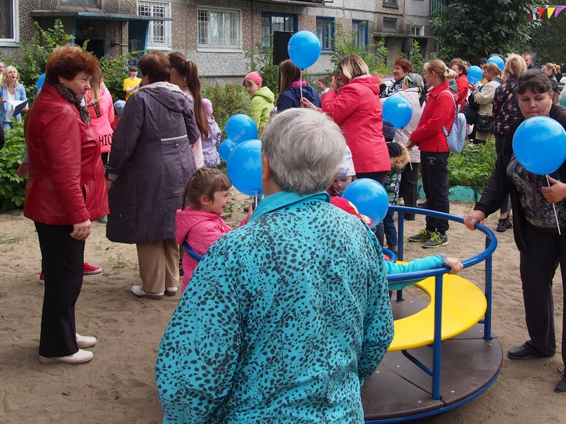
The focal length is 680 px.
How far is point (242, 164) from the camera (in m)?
4.457
